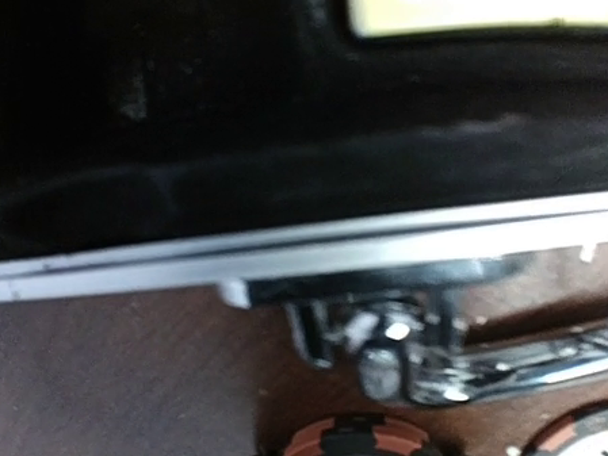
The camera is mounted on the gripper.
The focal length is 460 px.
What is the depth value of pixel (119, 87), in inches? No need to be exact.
It's 3 in away.
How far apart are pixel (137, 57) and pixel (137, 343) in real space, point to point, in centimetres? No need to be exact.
Roughly 5 cm in a straight line.
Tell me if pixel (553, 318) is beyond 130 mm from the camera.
no
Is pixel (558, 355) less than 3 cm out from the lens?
no
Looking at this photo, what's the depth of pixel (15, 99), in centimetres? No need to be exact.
Approximately 5 cm.
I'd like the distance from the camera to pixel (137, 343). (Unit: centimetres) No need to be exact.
About 9 cm from the camera.
